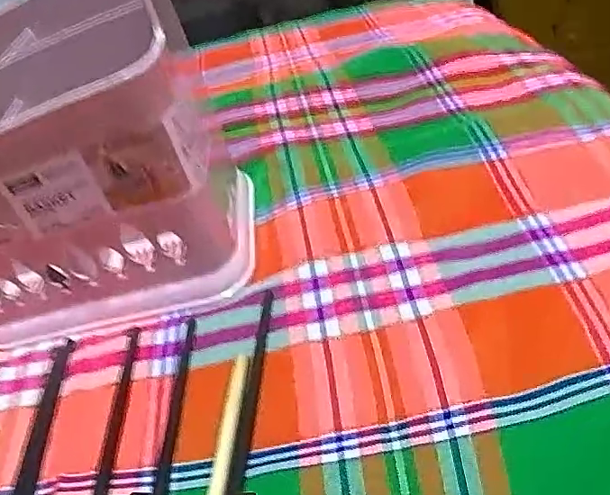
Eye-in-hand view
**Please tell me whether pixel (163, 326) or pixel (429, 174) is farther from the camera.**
Pixel (429, 174).

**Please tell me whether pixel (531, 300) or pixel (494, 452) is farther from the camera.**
Pixel (531, 300).

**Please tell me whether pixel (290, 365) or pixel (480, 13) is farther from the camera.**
Pixel (480, 13).

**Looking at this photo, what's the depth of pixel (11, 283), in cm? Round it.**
Roughly 23 centimetres.

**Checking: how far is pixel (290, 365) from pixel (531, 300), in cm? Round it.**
Roughly 9 centimetres.

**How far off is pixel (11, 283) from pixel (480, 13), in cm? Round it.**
Roughly 43 centimetres.

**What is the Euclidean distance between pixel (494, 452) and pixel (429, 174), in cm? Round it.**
Roughly 14 centimetres.

